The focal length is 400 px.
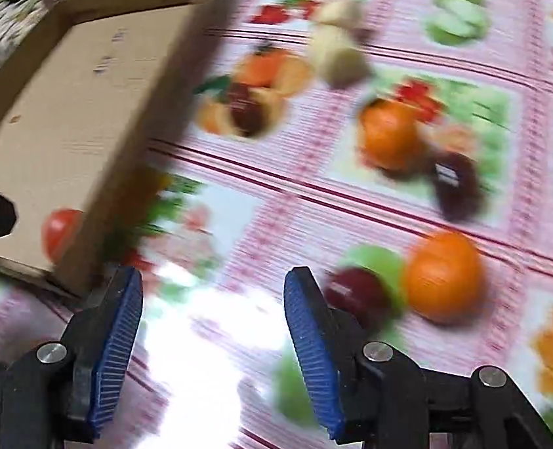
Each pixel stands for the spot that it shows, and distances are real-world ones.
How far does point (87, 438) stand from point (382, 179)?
0.18m

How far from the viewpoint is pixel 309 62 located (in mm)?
264

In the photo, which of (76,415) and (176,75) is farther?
(176,75)

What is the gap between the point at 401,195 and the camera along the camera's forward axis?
0.655 feet

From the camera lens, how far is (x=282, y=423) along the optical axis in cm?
15.6

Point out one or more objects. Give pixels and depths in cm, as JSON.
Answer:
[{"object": "dark date", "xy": [248, 108], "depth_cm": 23.2}, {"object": "dark plum", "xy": [359, 296], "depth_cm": 15.9}]

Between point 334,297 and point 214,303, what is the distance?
0.202 ft

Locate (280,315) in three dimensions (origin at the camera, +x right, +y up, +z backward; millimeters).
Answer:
(3, -42, -183)

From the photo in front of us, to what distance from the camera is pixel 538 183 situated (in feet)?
0.59

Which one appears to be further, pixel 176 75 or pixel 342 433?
pixel 176 75

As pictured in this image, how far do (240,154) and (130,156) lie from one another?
0.07m

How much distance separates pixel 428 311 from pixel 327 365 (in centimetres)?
8.3

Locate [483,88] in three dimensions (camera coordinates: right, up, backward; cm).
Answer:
(13.2, 7.8, -21.8)

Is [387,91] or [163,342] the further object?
[387,91]

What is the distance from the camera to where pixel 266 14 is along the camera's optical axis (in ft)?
1.01

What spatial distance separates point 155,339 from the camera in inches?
7.36

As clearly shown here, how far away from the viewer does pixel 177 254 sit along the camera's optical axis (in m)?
0.21

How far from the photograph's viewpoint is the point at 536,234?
0.556 feet
